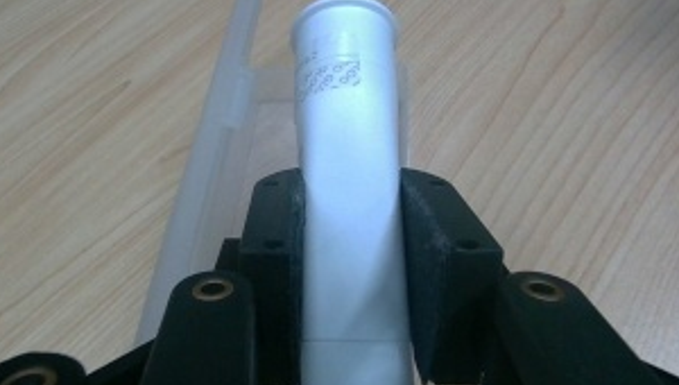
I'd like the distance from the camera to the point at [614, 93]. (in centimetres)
22.1 centimetres.
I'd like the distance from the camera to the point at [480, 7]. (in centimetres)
26.1 centimetres.
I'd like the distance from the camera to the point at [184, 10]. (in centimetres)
28.1 centimetres.
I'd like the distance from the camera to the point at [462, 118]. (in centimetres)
21.9 centimetres.
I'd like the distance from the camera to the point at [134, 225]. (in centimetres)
19.9 centimetres.
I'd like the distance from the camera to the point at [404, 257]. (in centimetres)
9.8 centimetres.
